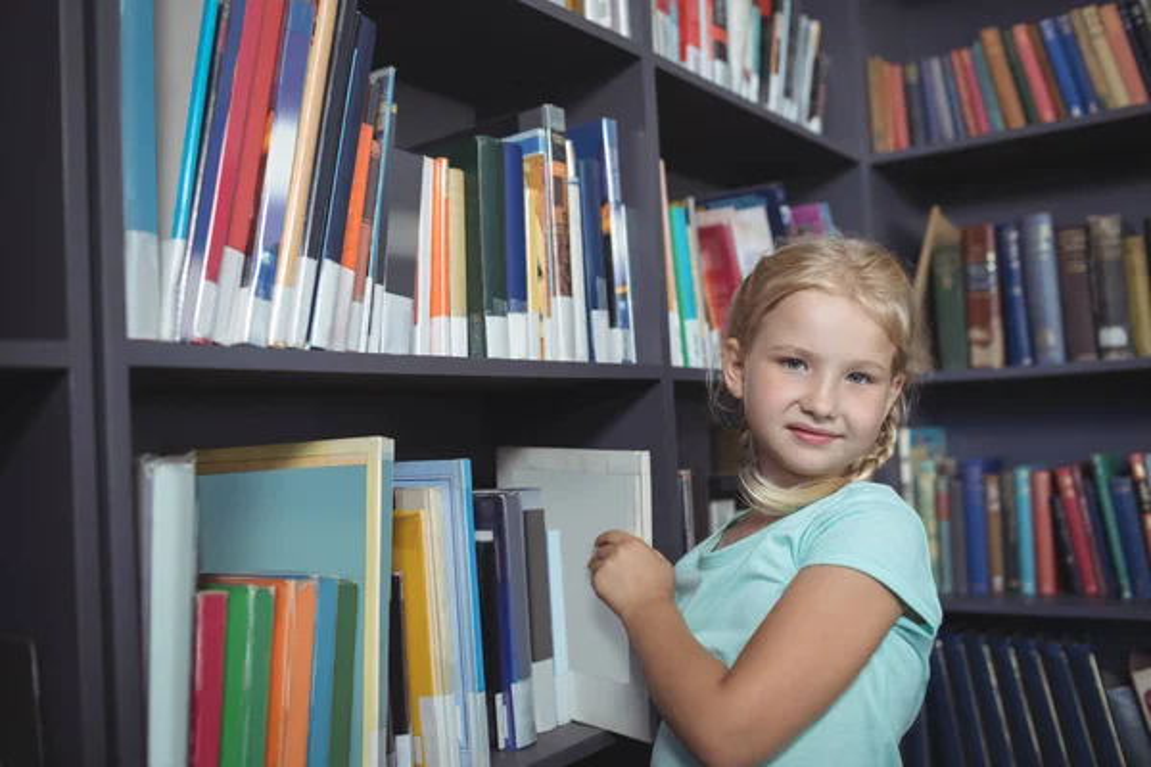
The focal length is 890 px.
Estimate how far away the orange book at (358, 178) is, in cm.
95.5
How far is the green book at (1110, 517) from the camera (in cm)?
177.1
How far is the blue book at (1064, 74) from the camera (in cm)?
186.8
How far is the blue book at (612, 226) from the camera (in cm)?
128.8
